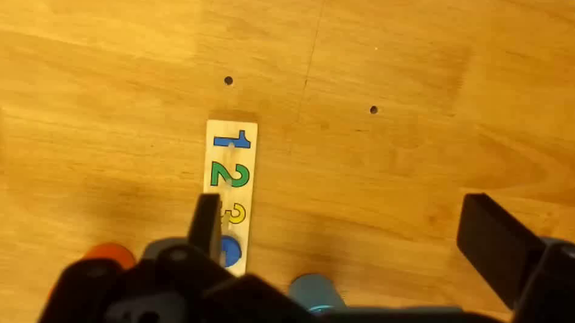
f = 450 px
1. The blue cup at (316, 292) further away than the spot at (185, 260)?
yes
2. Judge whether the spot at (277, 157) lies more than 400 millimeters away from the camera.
yes
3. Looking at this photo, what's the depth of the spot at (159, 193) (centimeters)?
Looks like 49.6 centimeters.
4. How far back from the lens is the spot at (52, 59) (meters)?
0.448 meters or so.
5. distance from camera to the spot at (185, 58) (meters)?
0.459 meters from the camera.
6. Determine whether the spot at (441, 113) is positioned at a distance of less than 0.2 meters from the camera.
no
